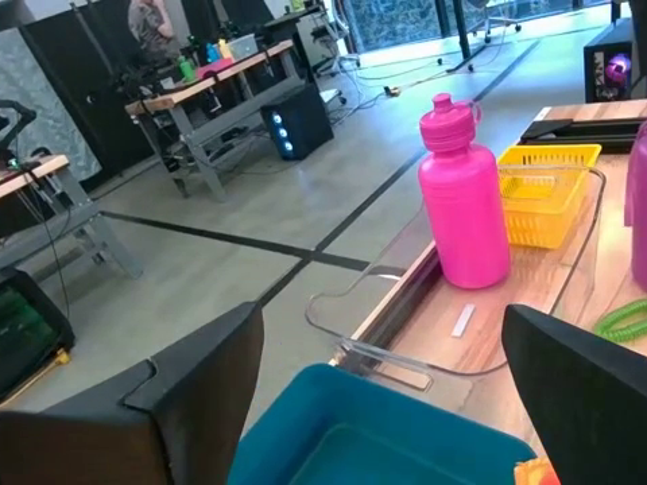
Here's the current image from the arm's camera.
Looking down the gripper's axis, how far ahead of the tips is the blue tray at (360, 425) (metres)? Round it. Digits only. 0.19
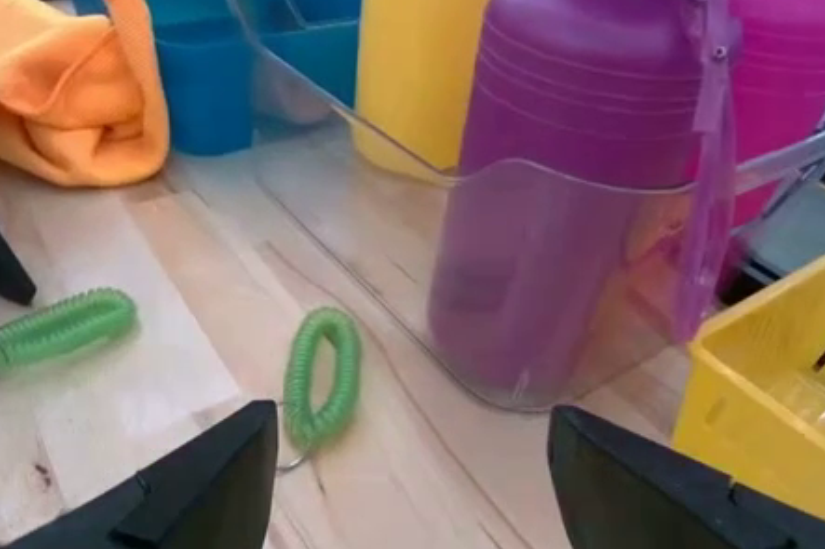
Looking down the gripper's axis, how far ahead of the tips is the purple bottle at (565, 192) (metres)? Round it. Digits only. 0.07
